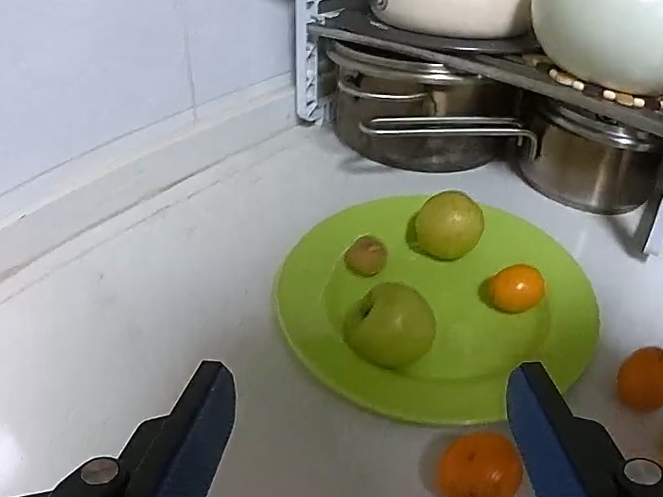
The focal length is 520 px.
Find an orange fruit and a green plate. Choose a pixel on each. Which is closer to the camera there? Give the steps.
Orange fruit: pixel (482, 466), depth ≈ 22.4 cm
Green plate: pixel (458, 382), depth ≈ 29.5 cm
Depths: 22.4 < 29.5
Closer: orange fruit
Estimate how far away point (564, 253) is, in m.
0.381
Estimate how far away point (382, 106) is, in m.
0.468
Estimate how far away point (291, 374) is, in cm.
30.8
